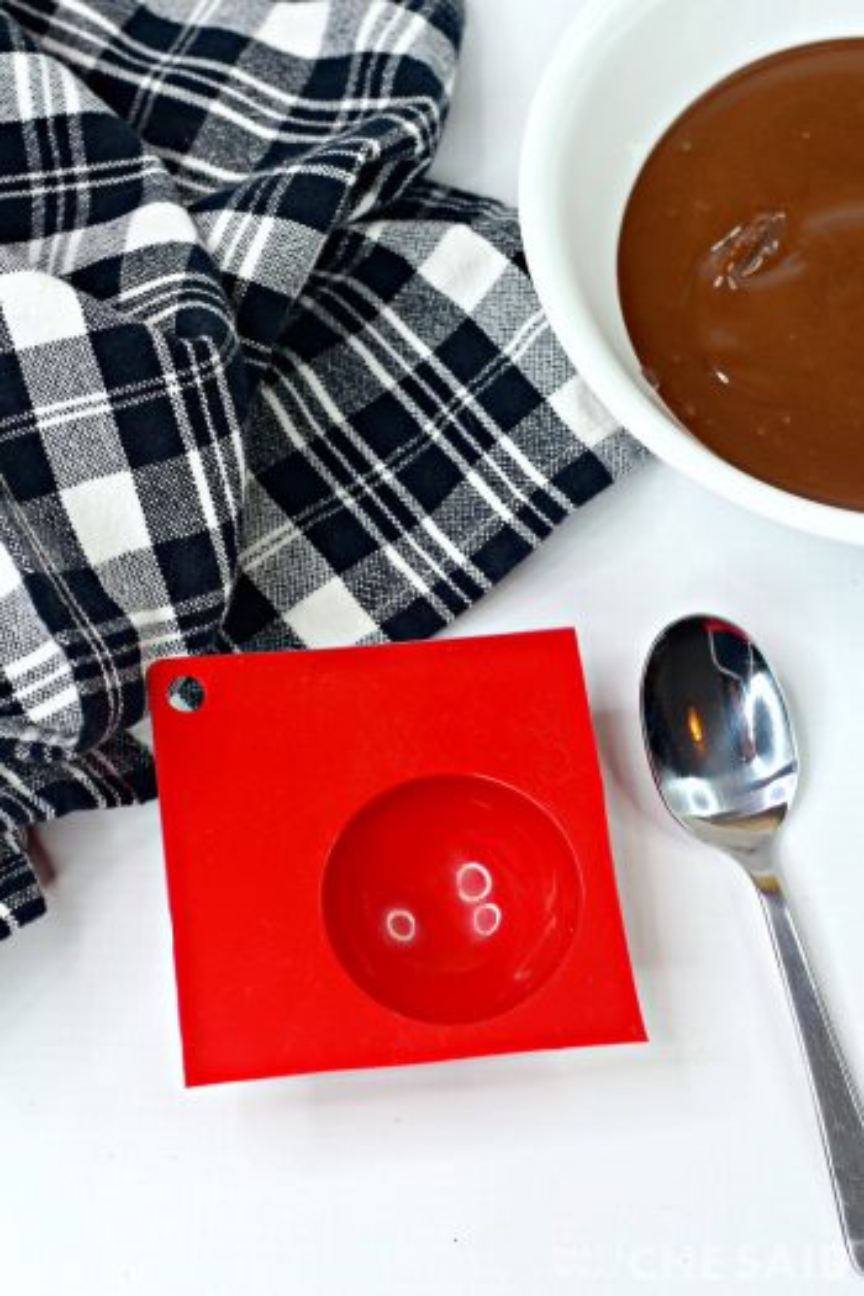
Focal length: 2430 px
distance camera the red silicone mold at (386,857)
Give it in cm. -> 60.4
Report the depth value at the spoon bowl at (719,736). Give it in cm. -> 60.3
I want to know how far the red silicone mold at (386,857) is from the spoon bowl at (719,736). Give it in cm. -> 8.8
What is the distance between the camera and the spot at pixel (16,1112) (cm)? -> 58.7
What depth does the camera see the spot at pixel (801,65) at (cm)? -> 59.8
